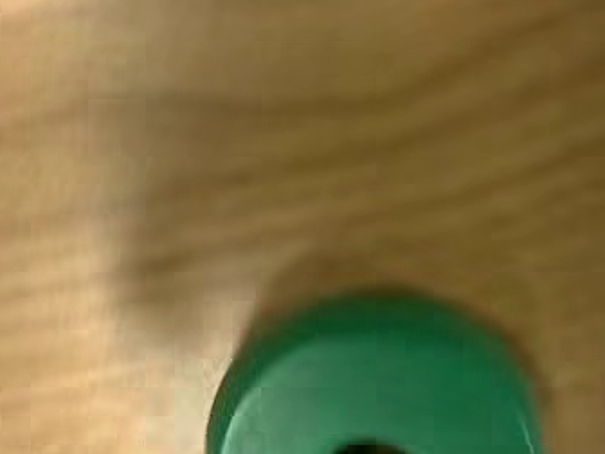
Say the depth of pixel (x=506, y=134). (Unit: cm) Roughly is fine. 12 cm
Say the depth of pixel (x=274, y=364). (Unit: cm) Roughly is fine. 11 cm
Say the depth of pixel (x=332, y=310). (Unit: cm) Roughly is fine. 12 cm
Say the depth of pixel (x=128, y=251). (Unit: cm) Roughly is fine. 13 cm
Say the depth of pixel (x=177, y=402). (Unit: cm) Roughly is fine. 14 cm
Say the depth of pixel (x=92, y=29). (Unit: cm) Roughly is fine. 12 cm
